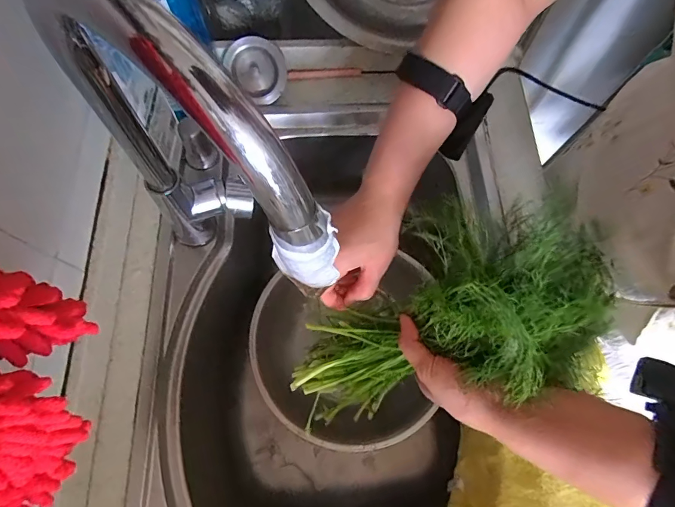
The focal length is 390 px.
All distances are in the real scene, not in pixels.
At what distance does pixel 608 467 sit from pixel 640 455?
21 mm

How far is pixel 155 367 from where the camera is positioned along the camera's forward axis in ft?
1.419

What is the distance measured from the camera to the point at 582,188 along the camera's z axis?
1.494 ft

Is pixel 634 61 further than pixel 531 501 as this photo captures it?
Yes

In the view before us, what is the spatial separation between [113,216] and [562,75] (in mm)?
1042

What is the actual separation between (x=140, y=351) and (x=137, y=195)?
7.35 inches

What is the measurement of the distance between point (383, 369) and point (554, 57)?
3.084ft

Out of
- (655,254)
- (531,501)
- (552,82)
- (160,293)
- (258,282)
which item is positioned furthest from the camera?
(552,82)

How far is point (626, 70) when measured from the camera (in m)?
1.003

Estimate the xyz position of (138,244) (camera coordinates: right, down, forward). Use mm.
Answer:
(-243, -11, 476)

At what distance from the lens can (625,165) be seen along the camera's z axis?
14.96 inches

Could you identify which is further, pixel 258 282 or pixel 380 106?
pixel 258 282

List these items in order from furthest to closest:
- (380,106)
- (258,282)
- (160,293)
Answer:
(258,282) > (380,106) > (160,293)

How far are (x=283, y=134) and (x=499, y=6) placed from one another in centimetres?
31.4

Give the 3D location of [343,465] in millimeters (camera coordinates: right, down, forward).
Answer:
(9, 298, 550)

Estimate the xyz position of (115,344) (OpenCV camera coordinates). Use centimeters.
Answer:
(-24.9, 10.1, 43.8)

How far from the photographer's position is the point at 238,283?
0.596 meters

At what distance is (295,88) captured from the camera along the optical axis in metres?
0.560

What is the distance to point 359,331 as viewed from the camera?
1.283 ft

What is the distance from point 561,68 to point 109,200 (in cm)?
103.4

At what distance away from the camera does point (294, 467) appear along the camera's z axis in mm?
547

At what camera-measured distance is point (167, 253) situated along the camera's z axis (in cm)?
47.1
